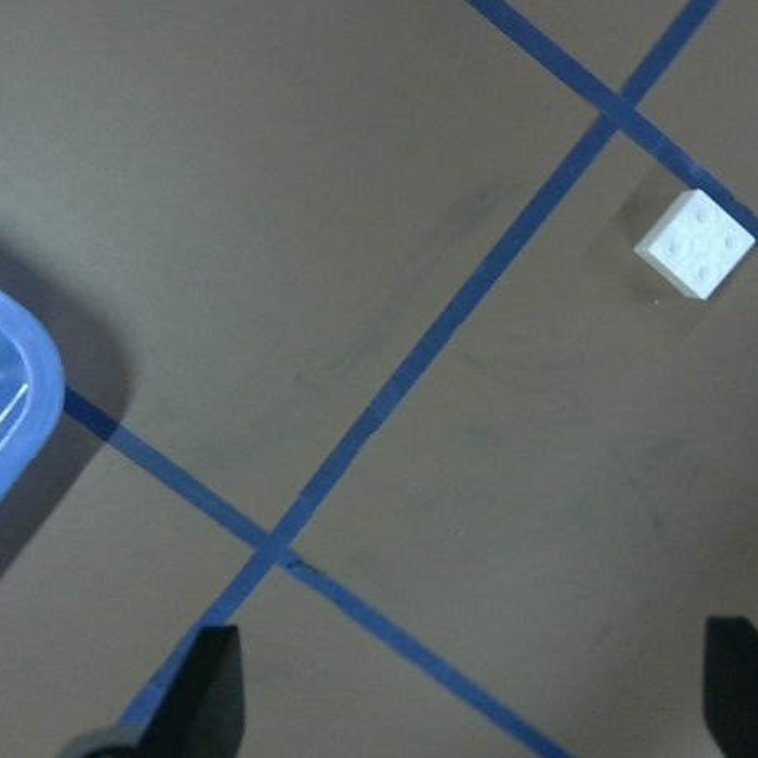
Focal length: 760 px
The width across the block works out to 3.6 cm.
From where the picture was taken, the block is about 30.9 cm away.
